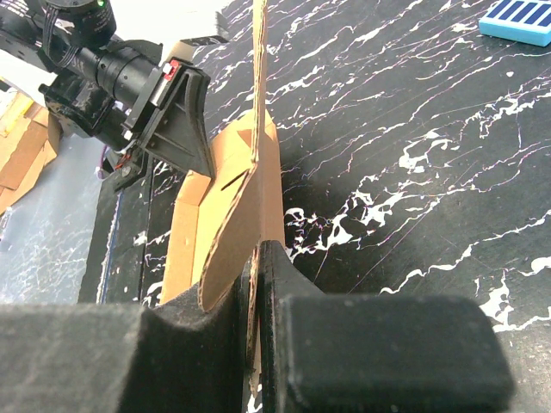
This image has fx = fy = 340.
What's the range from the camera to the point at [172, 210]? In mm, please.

430 mm

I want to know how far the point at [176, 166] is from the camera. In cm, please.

38.1 cm

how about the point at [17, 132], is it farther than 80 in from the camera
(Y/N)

N

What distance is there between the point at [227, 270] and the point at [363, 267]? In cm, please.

18.1 cm

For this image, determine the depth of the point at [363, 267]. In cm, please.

25.6 cm

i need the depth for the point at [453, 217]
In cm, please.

23.7 cm

